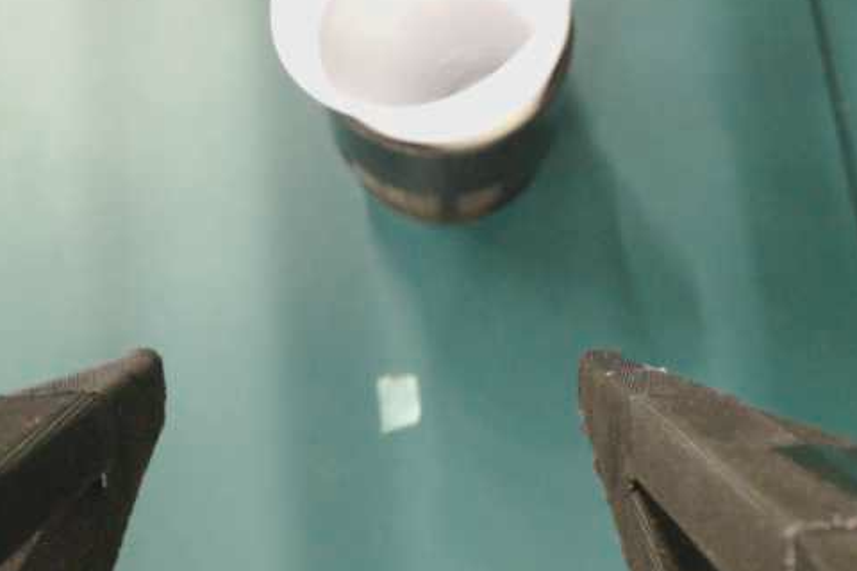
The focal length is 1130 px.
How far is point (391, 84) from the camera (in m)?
0.34
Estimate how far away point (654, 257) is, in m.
0.36
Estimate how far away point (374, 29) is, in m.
0.33
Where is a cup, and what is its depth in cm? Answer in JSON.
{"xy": [422, 13], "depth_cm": 33.4}
